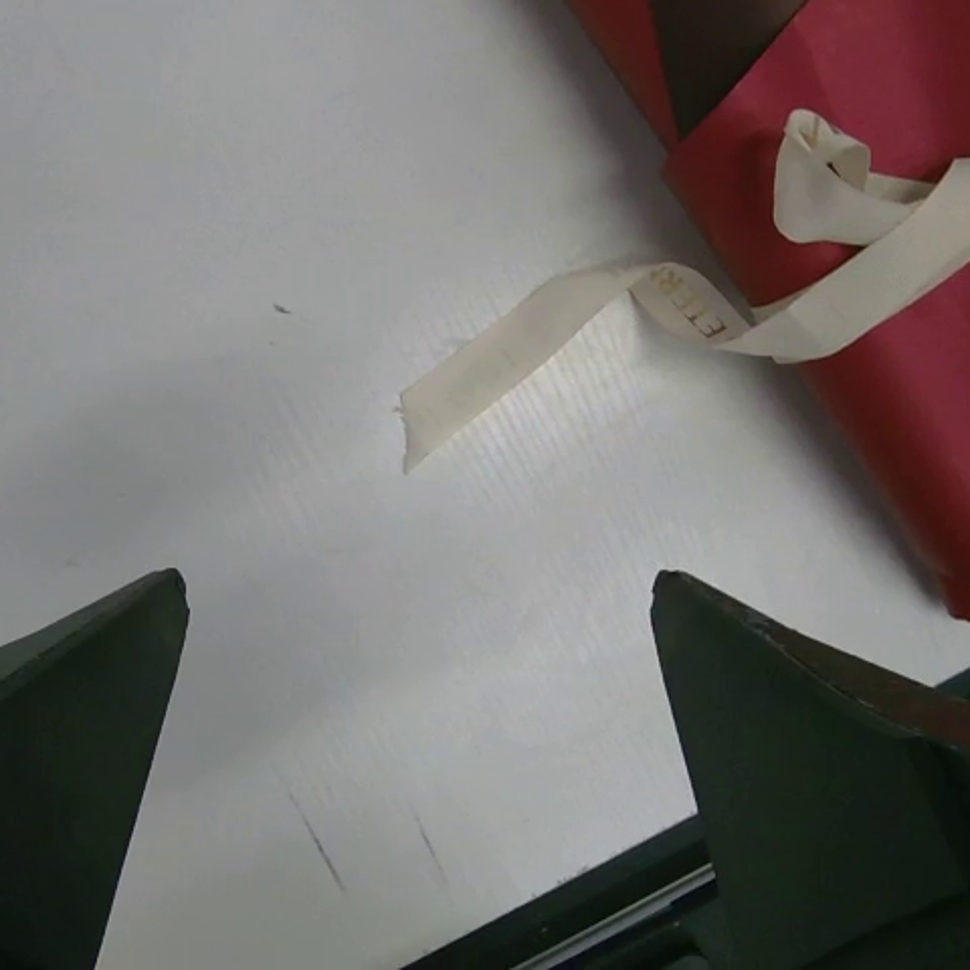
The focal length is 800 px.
For alignment with the printed ribbon at column 920, row 231, the direction of travel is right.
Counting only the direction the gripper points, the red paper at column 948, row 399 is ahead of the jaw tips by 12.0 centimeters.
Relative to the end effector, the red paper at column 948, row 399 falls on the right.
